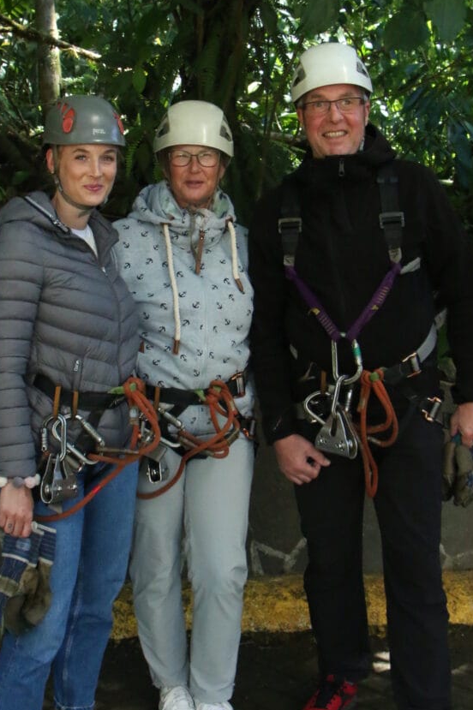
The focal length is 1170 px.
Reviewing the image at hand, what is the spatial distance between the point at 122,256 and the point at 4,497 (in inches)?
34.5

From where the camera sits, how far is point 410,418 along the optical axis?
3625 mm

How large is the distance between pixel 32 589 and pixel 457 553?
8.19 ft

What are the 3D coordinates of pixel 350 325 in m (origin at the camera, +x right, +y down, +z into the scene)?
(0.35, -0.09, 3.63)

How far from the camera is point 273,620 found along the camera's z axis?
4.74 metres

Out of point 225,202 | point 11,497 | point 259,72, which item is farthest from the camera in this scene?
point 259,72

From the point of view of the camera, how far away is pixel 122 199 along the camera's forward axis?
540 cm

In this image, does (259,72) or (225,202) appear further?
(259,72)

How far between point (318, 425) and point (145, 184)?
6.51ft

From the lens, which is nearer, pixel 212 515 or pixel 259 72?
pixel 212 515

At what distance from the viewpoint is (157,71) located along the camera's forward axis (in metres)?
4.71

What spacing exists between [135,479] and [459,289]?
118 cm

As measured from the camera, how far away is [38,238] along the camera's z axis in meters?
3.22

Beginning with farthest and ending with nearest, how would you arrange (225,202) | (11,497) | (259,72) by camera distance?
(259,72), (225,202), (11,497)

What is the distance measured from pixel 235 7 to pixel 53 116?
1448mm

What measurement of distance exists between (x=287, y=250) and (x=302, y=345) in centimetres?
31

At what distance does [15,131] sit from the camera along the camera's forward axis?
6082 mm

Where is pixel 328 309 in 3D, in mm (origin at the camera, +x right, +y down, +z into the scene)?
(285, -141, 3654)

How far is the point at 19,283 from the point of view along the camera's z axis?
3.15 meters

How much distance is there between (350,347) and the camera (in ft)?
11.9

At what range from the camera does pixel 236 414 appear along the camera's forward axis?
3690 mm

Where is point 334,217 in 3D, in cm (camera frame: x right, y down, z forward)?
(30, -43, 365)

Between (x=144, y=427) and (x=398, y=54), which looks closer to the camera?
(x=144, y=427)
